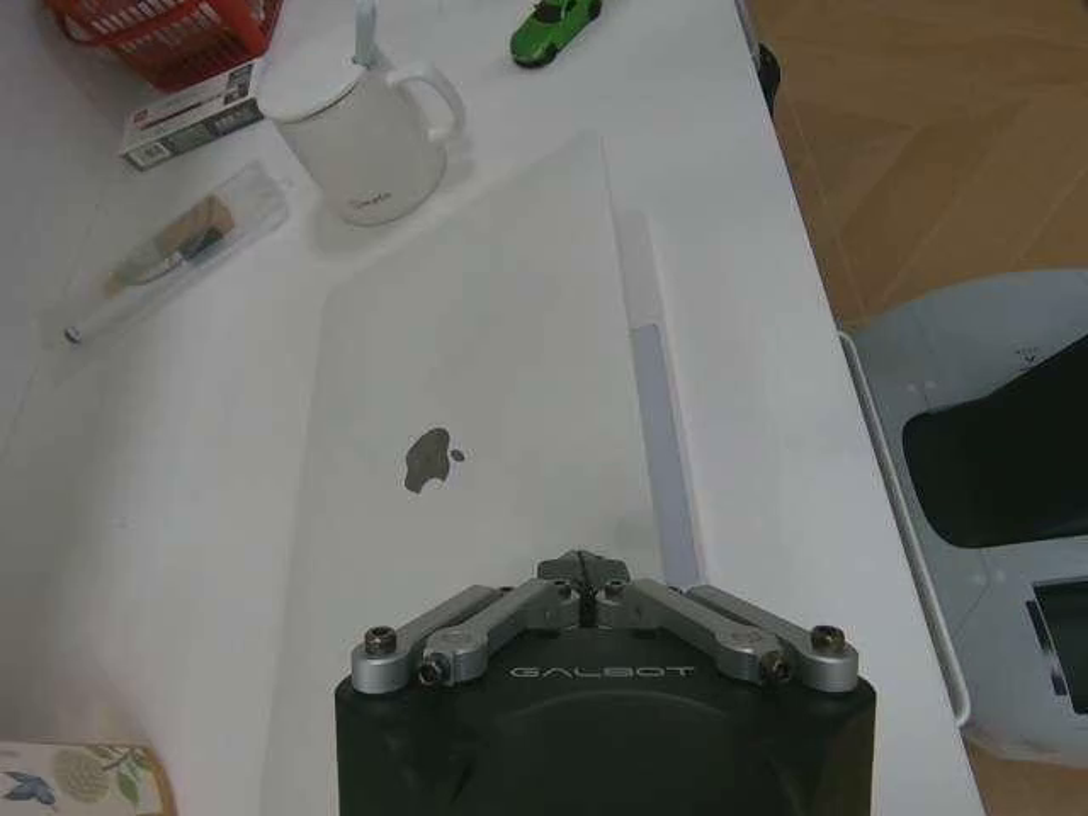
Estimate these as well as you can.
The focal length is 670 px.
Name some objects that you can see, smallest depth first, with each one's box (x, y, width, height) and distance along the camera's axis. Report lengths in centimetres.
1. silver laptop: [262, 136, 399, 680]; 36.1 cm
2. white mug: [274, 63, 192, 161]; 42.4 cm
3. small white box: [119, 60, 145, 110]; 59.3 cm

